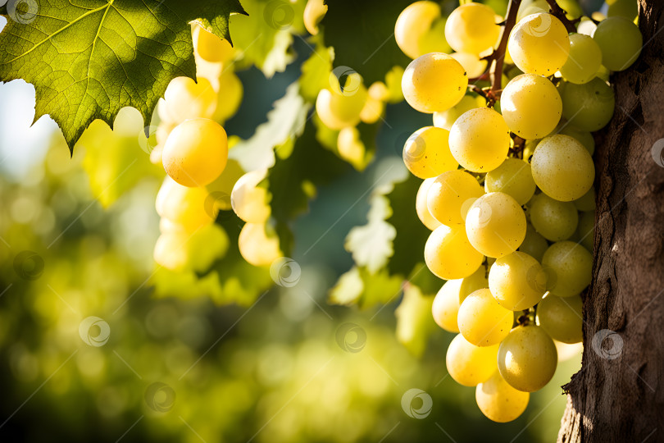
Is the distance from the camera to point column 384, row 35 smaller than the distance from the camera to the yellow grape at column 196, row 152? nope
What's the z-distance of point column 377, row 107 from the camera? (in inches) Roughly 12 inches.
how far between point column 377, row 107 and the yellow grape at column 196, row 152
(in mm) 83 millimetres or so.
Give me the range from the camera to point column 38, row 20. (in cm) Roughly 21 centimetres.
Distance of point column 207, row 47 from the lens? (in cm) Depth: 26 centimetres.
